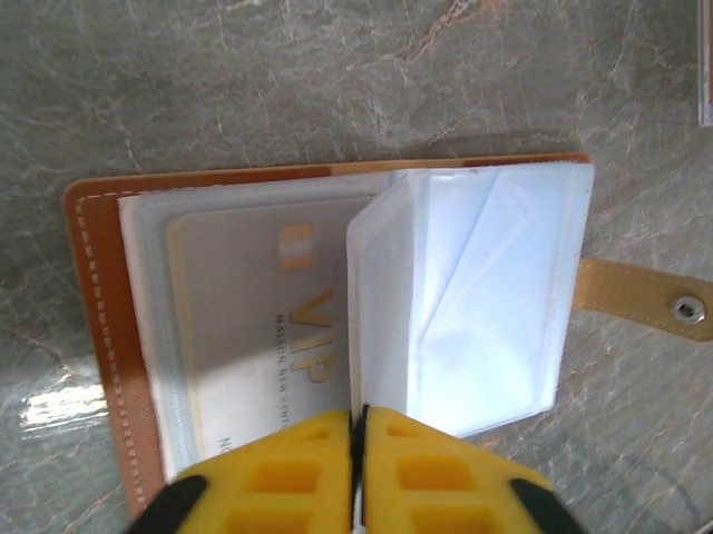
* **the tan strap from gripper fingertips (centimeters):** 11.9
* **fingertips to the card (centimeters):** 3.5
